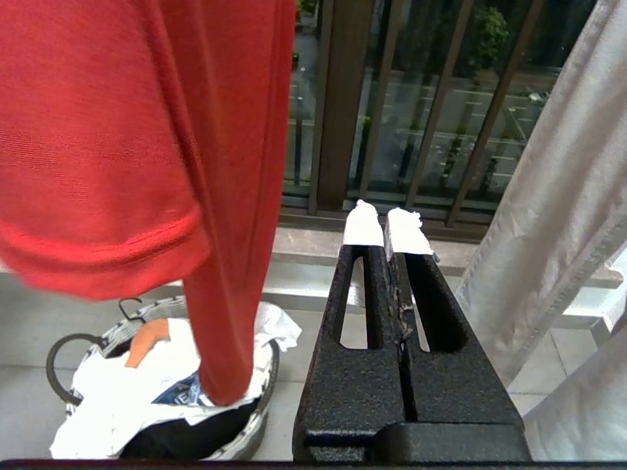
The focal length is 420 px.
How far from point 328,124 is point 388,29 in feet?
0.802

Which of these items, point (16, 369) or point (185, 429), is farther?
point (16, 369)

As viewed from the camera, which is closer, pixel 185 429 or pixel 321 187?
pixel 185 429

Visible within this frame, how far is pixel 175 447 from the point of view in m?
0.762

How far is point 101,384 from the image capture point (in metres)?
0.811

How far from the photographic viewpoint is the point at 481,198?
1158mm

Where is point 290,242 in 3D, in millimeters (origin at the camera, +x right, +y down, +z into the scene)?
(-60, 20, 1152)

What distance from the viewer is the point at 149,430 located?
0.775 meters

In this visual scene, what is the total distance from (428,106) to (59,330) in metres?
1.221

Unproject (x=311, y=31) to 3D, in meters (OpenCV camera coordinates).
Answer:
(-0.004, -0.426, 0.887)

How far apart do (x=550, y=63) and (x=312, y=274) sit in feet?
2.562

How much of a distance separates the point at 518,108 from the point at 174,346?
3.028ft

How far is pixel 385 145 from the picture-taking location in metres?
1.059

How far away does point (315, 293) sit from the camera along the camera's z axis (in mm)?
1255

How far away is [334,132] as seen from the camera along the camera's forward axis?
3.317ft

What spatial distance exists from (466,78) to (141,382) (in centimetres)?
91.5

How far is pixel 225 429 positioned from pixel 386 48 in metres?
0.815

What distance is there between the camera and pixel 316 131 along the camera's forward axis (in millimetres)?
1023

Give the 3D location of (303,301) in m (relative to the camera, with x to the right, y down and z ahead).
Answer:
(-0.028, 0.198, 1.276)

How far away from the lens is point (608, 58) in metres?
0.420

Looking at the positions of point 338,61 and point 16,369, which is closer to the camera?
point 338,61
